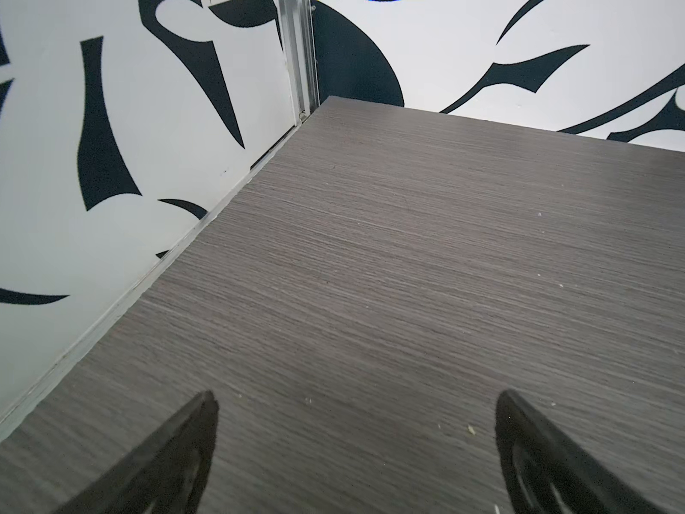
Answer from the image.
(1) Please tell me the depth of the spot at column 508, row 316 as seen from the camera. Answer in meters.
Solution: 0.190m.
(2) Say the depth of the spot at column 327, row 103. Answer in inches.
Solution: 15.7in.
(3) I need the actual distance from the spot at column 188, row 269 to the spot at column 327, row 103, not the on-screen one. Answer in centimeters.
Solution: 28.9cm.
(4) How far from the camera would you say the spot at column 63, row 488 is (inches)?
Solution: 5.8in.
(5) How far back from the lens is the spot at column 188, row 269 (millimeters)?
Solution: 228mm.
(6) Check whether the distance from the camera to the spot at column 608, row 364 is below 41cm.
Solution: Yep.
